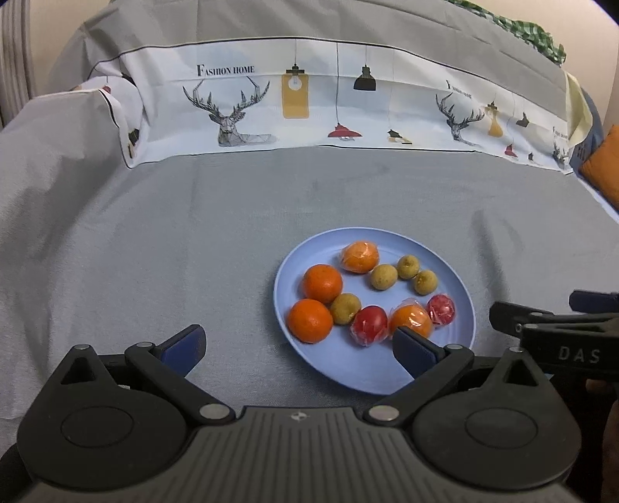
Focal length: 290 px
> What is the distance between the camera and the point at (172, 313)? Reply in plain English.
Maybe 25.4 cm.
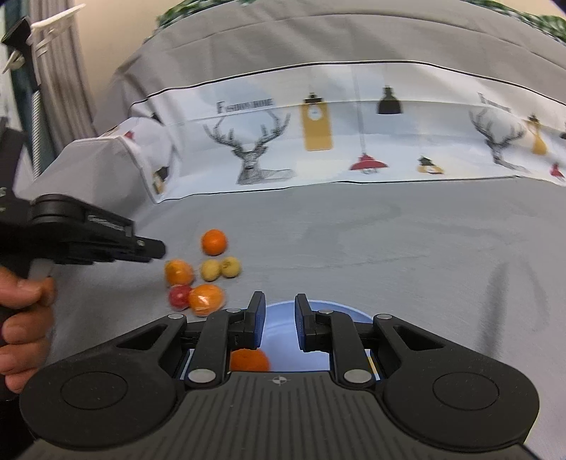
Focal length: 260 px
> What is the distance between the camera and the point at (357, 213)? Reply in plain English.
Maybe 39.9 cm.
